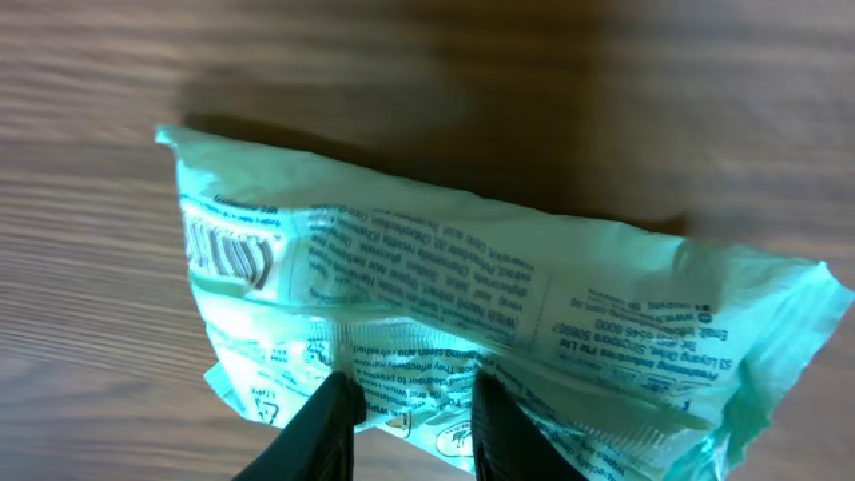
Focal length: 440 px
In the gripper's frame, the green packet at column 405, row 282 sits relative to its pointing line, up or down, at 2.5 cm up.
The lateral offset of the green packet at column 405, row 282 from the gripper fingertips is 0.4 cm left.
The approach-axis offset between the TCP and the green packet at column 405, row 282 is 0.7 cm.
